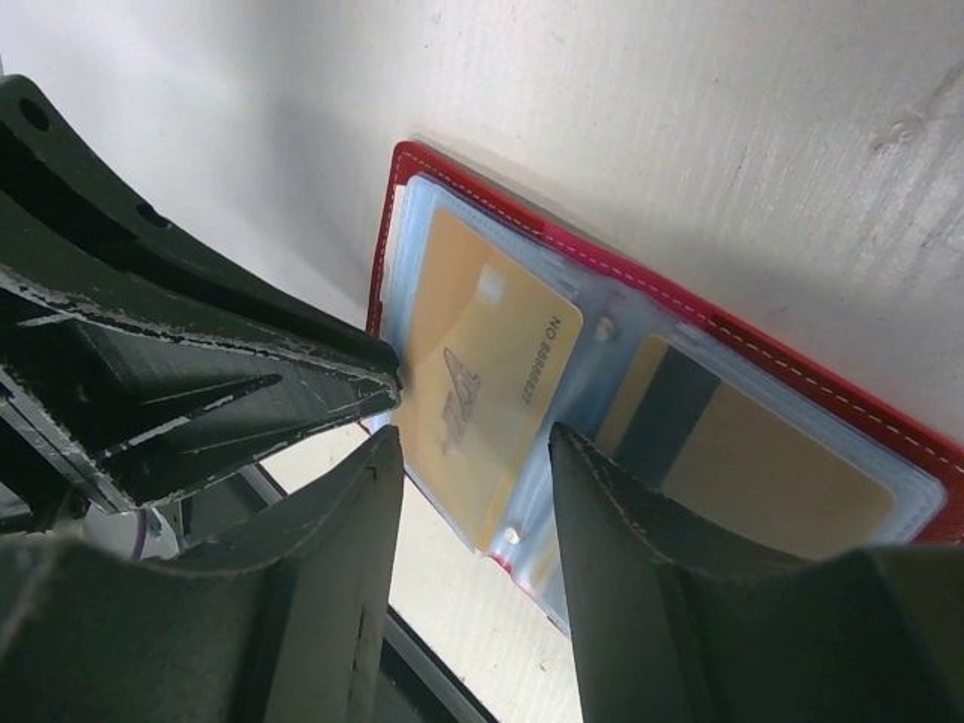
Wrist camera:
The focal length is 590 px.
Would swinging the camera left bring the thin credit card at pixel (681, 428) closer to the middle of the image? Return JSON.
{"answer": "no"}

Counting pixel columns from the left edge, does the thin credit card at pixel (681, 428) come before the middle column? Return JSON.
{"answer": "no"}

